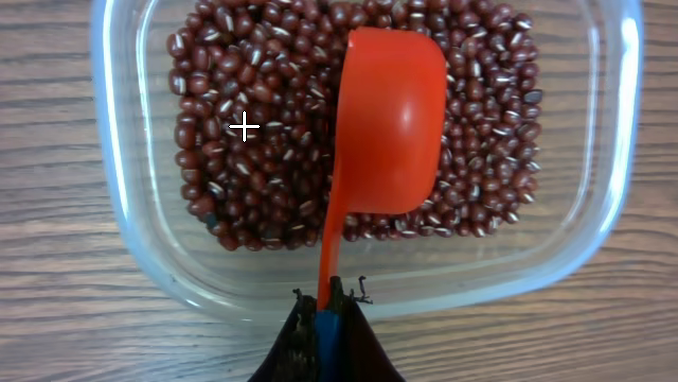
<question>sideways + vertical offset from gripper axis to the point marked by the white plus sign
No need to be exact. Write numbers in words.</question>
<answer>Left: thirty-nine millimetres, then up: thirty-five millimetres</answer>
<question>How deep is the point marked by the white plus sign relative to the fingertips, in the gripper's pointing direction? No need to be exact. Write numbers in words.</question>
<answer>Seventy millimetres</answer>
